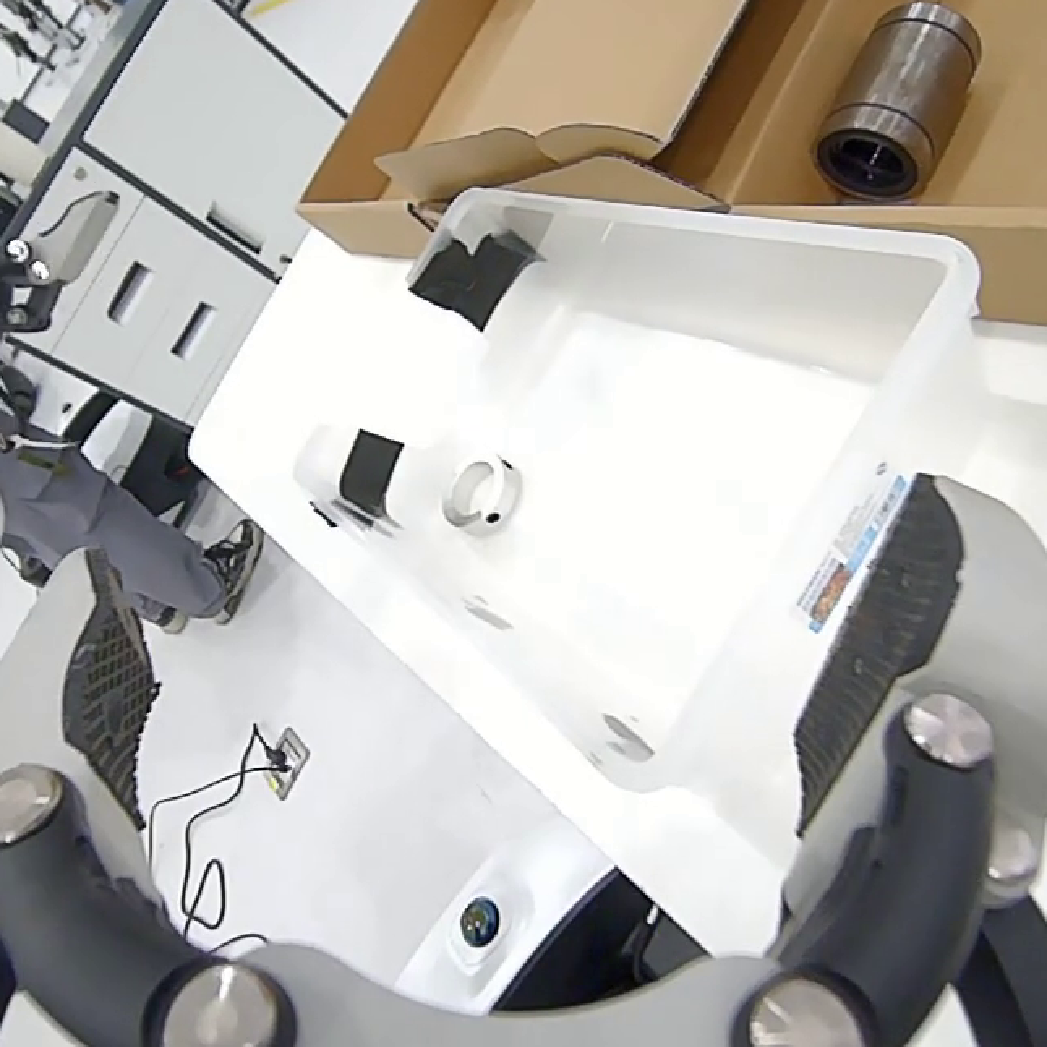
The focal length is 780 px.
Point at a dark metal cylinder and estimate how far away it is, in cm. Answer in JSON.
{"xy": [895, 112], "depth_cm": 33.6}
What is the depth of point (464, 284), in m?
0.45
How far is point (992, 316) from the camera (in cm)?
31.0
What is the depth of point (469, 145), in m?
0.41
